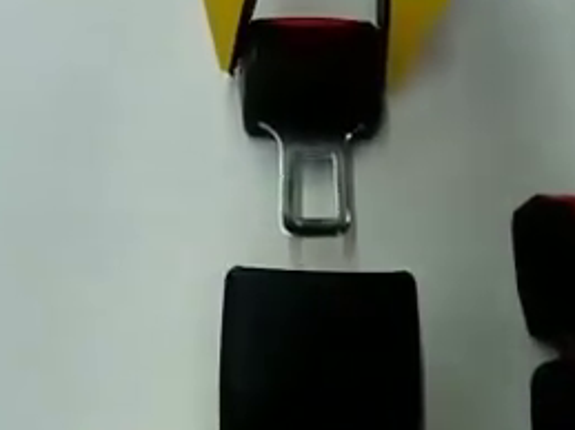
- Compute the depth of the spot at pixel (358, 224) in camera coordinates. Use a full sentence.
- The estimated depth of the spot at pixel (358, 224) from the camera is 15.3 centimetres.
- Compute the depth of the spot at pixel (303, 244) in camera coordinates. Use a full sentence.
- The estimated depth of the spot at pixel (303, 244) from the camera is 15.0 centimetres.
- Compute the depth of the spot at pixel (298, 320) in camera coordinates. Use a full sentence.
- The estimated depth of the spot at pixel (298, 320) from the camera is 10.8 centimetres.
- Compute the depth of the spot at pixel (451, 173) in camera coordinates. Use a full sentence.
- The estimated depth of the spot at pixel (451, 173) from the camera is 16.4 centimetres.
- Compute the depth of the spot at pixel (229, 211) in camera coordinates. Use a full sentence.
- The estimated depth of the spot at pixel (229, 211) from the camera is 15.4 centimetres.
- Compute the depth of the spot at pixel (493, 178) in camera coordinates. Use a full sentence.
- The estimated depth of the spot at pixel (493, 178) from the camera is 16.4 centimetres.
